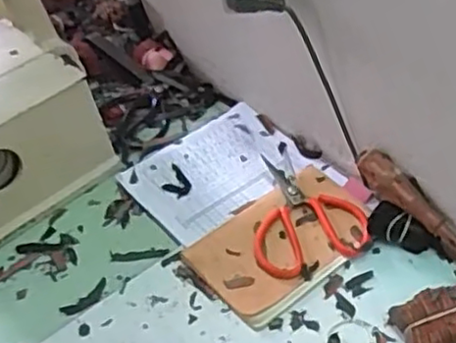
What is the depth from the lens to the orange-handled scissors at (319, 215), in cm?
83.7
